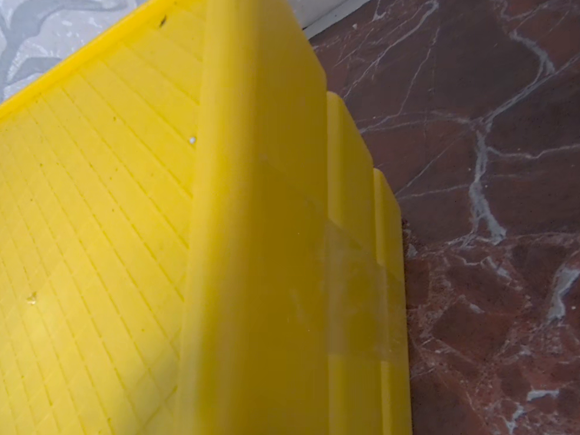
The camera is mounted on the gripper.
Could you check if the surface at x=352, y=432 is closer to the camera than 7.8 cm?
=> No.
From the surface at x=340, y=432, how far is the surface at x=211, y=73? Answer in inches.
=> Taking depth into account, the surface at x=340, y=432 and the surface at x=211, y=73 are 4.9 in apart.
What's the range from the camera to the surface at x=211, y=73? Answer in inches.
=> From where the picture was taken, the surface at x=211, y=73 is about 4.6 in away.
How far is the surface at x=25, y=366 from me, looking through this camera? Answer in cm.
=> The distance from the camera to the surface at x=25, y=366 is 12.1 cm.
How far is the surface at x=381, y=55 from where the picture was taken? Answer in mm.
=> The range from the camera to the surface at x=381, y=55 is 376 mm.
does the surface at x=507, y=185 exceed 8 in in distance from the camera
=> Yes.
